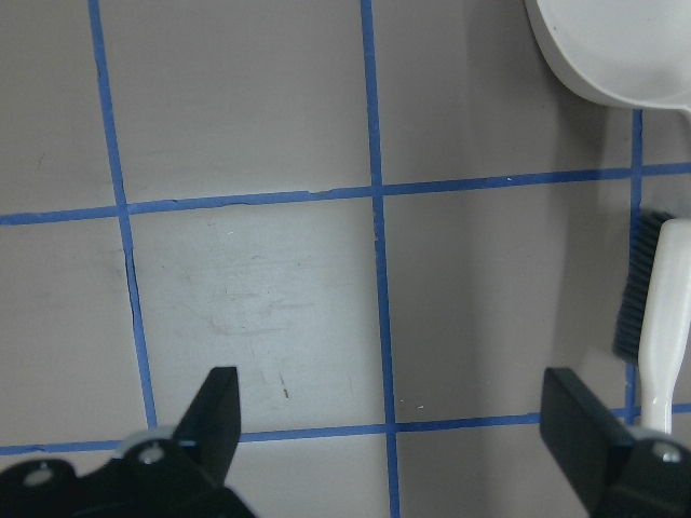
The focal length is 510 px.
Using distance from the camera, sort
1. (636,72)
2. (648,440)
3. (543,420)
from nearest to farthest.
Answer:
(648,440), (543,420), (636,72)

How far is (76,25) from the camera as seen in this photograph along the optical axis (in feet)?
1.450

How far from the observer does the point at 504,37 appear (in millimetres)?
443

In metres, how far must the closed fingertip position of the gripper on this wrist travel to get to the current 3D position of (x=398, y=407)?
0.361

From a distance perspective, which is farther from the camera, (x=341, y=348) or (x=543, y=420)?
(x=341, y=348)

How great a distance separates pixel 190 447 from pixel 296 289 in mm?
375

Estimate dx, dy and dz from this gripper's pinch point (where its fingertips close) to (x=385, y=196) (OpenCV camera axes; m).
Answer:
(0.018, -0.094, 0.308)

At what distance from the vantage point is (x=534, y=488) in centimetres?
51.7

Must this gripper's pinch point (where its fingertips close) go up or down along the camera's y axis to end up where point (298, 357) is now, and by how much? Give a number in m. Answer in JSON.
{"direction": "down", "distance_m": 0.060}

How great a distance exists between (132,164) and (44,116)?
88 millimetres

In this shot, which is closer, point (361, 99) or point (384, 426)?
point (361, 99)

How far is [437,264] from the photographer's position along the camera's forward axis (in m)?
0.478

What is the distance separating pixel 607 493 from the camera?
8.2 centimetres

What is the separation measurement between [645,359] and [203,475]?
44.5 centimetres

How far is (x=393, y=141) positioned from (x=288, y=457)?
1.075ft

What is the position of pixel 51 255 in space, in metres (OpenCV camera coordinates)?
(-0.287, -0.002, 0.477)

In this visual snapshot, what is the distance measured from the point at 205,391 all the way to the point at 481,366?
408 mm

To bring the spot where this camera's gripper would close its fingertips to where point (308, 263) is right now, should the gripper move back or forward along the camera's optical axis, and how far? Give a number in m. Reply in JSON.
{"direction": "forward", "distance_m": 0.319}

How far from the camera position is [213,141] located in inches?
18.07

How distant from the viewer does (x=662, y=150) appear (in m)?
0.459

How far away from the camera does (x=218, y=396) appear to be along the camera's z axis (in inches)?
4.89

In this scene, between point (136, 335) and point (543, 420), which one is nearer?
point (543, 420)

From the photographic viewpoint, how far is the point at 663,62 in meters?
0.443

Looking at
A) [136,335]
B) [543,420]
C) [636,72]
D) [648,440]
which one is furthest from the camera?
[136,335]

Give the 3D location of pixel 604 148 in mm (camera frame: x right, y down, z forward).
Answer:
(227, -99, 459)

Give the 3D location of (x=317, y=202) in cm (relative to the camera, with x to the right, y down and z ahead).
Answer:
(-3.4, -5.1, 46.8)

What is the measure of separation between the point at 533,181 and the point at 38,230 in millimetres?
463
